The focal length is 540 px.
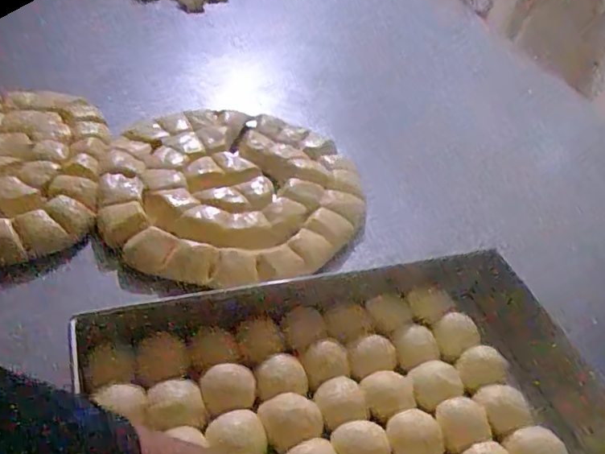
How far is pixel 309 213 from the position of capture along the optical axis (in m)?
0.610

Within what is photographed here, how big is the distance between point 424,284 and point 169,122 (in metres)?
0.388

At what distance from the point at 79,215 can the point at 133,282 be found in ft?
0.329

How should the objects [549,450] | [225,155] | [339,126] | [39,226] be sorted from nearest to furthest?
1. [549,450]
2. [39,226]
3. [225,155]
4. [339,126]

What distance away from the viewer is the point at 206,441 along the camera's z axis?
39.7 centimetres

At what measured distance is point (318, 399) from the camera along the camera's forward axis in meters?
0.443

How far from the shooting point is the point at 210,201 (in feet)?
1.977

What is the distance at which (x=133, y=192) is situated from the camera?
589 mm

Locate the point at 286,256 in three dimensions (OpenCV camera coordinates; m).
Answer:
(-0.017, 0.030, 0.556)

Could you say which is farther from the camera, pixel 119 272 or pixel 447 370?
pixel 119 272

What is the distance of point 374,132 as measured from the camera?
43.49 inches

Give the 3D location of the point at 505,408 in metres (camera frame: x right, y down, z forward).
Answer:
(0.168, 0.151, 0.459)

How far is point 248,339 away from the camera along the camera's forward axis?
1.569 feet

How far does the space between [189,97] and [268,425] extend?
0.614 metres

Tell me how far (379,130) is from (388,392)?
0.739 meters

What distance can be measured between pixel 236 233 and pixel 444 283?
21.4 cm

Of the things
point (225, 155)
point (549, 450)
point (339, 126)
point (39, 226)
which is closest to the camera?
point (549, 450)

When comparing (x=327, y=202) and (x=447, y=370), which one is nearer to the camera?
(x=447, y=370)

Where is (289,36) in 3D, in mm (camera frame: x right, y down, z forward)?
(-18, -248, 712)

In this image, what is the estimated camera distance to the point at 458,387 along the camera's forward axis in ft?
1.548

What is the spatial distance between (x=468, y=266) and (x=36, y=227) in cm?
42.2

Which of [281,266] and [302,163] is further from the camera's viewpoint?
[302,163]

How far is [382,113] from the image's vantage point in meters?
1.053
